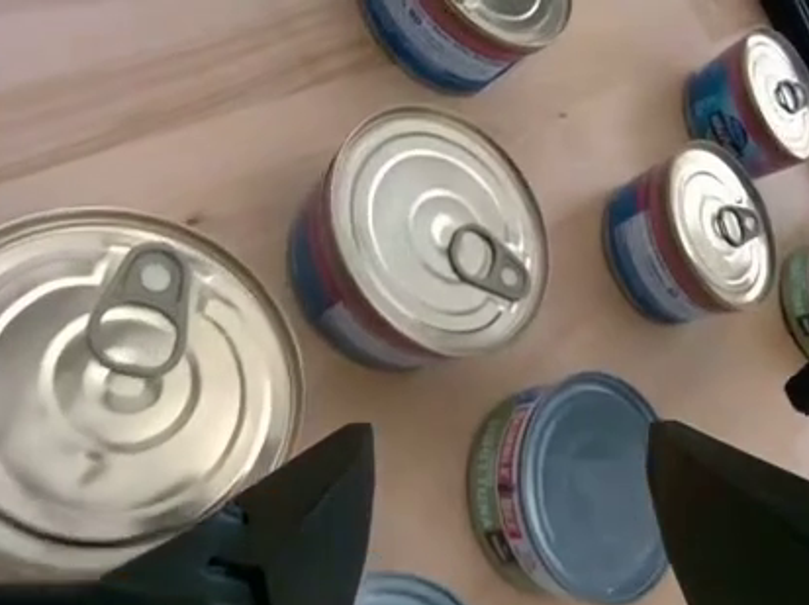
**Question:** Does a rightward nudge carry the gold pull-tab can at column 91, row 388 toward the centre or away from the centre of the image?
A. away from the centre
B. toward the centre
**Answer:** B

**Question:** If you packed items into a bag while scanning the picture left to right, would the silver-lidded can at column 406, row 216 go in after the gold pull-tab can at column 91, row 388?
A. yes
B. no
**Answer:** A

